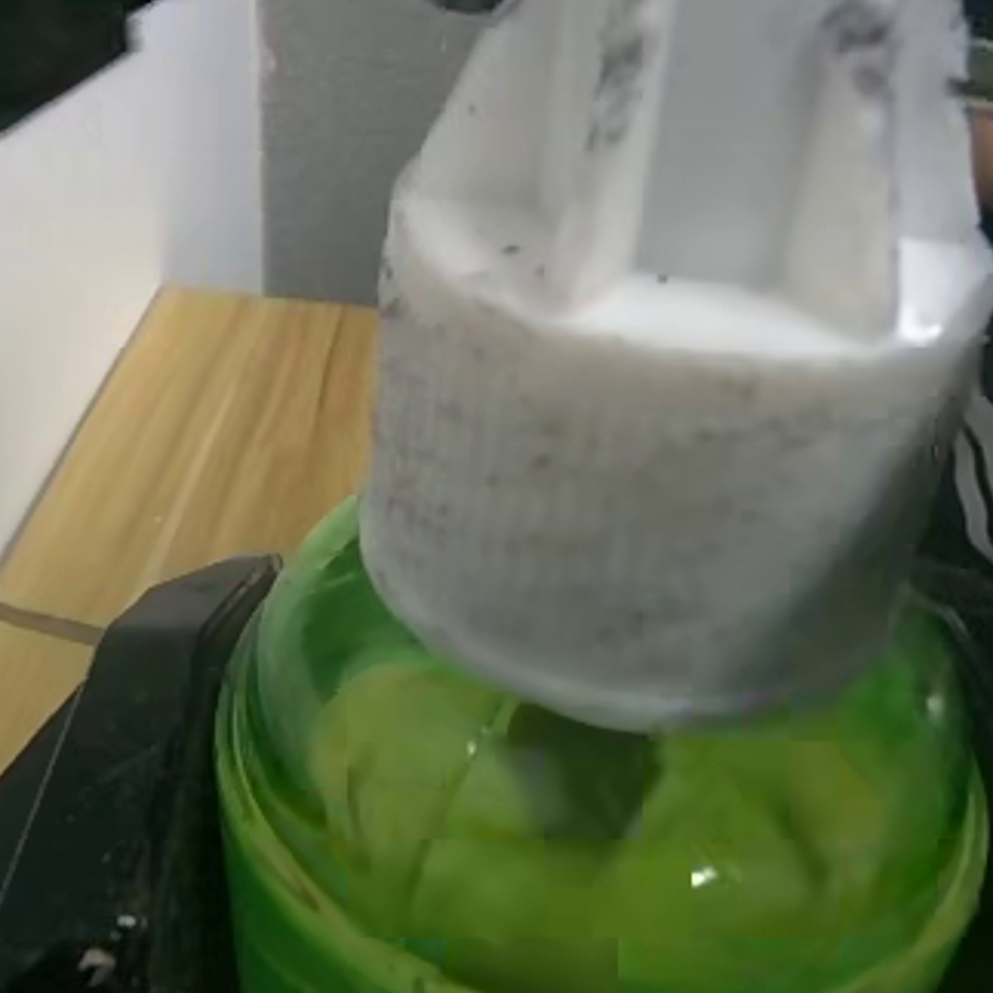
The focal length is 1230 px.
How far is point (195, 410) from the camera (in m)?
0.49
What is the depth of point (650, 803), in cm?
5.7
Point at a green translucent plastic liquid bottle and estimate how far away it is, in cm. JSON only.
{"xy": [579, 979], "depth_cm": 5.7}
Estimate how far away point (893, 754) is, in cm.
6.1
